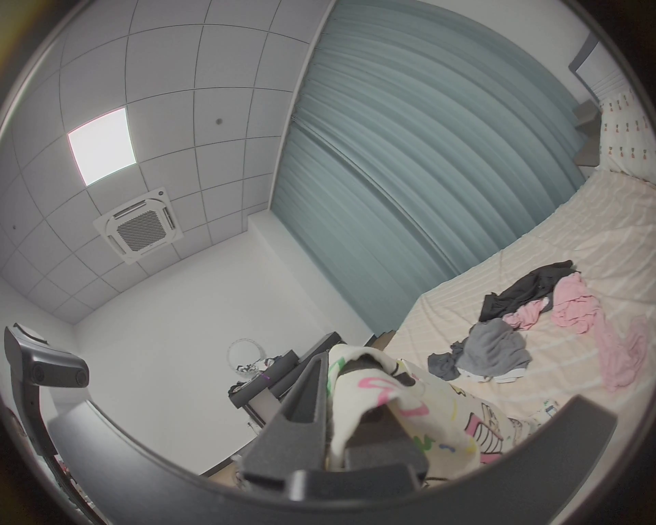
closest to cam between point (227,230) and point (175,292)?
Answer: Point (175,292), I think.
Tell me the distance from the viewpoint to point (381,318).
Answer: Estimated at 7.7 feet.
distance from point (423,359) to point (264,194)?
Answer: roughly 9.8 feet
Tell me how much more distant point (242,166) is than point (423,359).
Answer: Around 4.3 feet deeper.
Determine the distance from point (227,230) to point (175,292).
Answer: Around 4.3 feet, point to point.
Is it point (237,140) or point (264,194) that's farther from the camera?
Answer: Farther: point (264,194)
